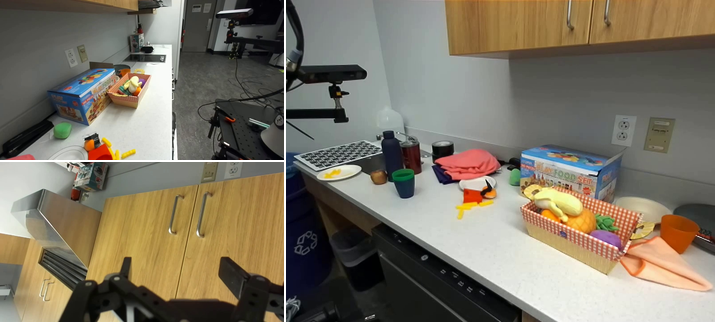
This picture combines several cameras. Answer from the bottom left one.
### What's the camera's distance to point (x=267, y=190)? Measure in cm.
around 32.4 cm

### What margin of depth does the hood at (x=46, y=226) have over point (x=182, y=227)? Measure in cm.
around 24.0 cm

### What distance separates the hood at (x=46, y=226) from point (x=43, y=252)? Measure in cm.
around 71.8 cm

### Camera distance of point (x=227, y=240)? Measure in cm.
around 35.2 cm

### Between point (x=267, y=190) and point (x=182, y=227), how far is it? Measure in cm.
around 19.0 cm

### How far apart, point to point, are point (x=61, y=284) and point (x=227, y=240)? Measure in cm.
around 86.0 cm

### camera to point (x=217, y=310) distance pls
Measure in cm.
around 8.8 cm

